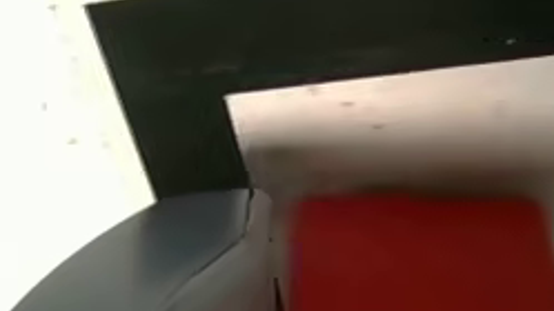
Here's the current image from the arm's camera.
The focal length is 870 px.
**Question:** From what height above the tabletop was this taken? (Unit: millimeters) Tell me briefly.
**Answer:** It's 121 mm up.

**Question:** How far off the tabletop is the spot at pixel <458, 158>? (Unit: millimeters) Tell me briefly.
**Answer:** Its height is 0 mm.

